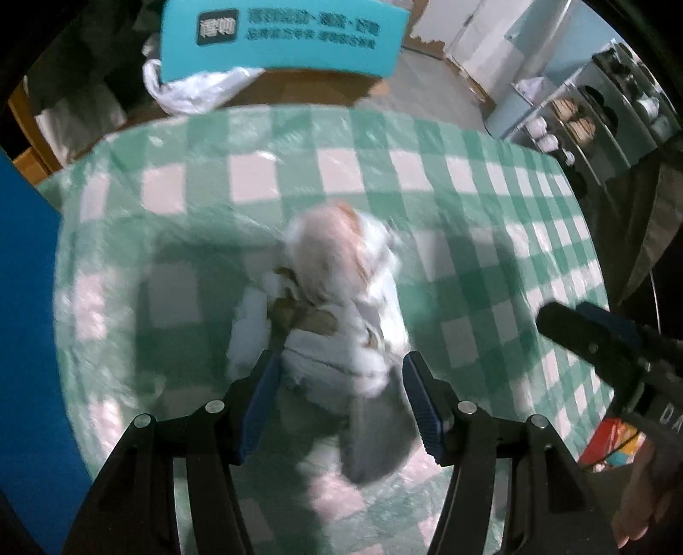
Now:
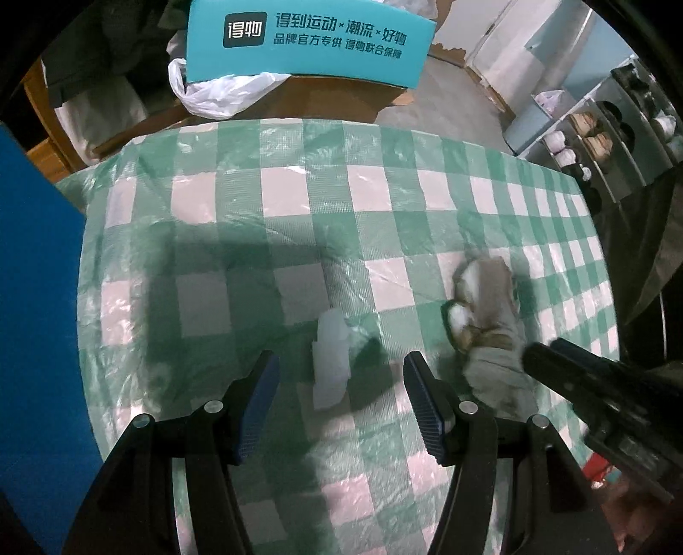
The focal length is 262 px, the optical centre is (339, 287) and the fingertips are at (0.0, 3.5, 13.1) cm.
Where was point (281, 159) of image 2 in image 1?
[249, 147]
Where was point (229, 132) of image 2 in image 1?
[199, 124]
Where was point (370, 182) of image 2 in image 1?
[341, 165]
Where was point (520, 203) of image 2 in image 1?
[500, 182]
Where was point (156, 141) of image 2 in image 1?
[127, 137]
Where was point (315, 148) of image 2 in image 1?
[284, 134]
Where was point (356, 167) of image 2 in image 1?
[326, 151]
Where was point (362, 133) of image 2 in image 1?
[332, 117]
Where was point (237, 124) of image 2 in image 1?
[206, 116]
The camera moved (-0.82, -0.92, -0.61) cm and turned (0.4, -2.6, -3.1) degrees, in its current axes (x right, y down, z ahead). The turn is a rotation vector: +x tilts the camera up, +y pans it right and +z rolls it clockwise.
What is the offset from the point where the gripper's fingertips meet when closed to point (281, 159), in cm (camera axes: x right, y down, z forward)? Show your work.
Match in image 1: (249, 147)
Lens distortion: too large to triangulate
Estimated depth: about 15.8 cm
Right of the camera: about -3.9 cm
Down from the camera: about -8.6 cm
From the fingertips = (right, down, depth) - fingertips = (-3.9, -8.6, 15.8) - (0.0, 3.5, 13.1) = (-3.9, -12.1, 2.7) cm
Would the fingertips close on that exact spot? no
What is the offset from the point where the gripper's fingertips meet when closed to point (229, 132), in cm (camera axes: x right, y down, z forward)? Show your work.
Match in image 1: (199, 124)
Lens distortion: too large to triangulate
Estimated depth: about 14.5 cm
Right of the camera: about -7.5 cm
Down from the camera: about -10.6 cm
From the fingertips = (right, down, depth) - fingertips = (-7.5, -10.6, 14.5) - (0.0, 3.5, 13.1) = (-7.5, -14.1, 1.4) cm
Would the fingertips close on that exact spot? no
